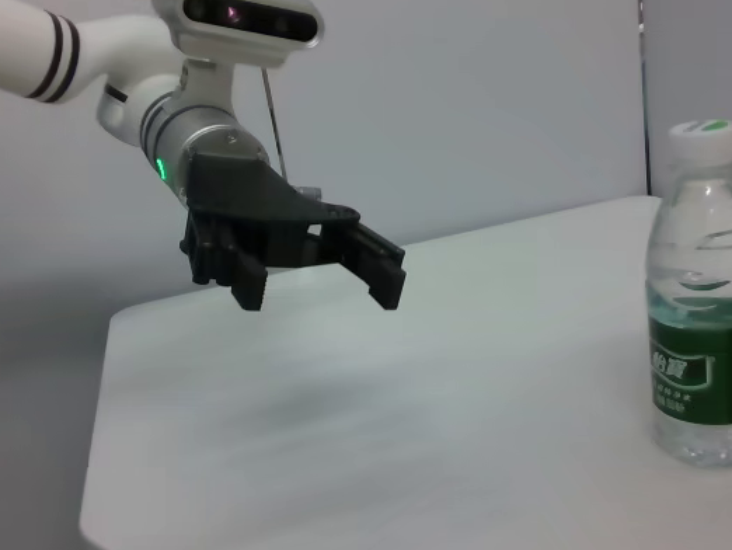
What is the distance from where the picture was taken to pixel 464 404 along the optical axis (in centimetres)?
56.0

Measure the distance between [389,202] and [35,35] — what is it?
1.416 feet

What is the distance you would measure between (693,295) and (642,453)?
0.344ft

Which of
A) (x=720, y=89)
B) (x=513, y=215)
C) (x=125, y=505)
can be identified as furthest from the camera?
(x=513, y=215)

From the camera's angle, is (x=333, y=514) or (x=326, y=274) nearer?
(x=333, y=514)

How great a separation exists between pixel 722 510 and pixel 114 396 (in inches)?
17.26

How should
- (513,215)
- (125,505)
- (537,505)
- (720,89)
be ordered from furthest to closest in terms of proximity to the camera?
1. (513,215)
2. (720,89)
3. (125,505)
4. (537,505)

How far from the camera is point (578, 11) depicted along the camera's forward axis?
881mm

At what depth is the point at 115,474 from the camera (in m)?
0.543

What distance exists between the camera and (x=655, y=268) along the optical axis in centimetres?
43.8

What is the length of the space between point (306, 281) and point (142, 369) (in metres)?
0.210

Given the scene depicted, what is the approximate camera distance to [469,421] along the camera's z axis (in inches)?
21.21

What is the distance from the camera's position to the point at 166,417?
0.609m

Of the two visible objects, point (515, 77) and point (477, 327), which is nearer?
point (477, 327)

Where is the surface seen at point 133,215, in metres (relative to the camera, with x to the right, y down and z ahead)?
(-0.228, -0.059, 0.836)

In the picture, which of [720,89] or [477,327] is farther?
[720,89]

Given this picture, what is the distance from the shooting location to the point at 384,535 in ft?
1.446

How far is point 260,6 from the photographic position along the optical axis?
437 millimetres

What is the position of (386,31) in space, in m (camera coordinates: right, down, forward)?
(0.020, -0.241, 0.841)

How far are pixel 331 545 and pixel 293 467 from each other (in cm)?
8.4

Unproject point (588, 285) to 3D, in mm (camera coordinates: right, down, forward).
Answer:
(190, 9, 727)

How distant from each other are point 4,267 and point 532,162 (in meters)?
0.548

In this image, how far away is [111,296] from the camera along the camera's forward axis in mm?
853
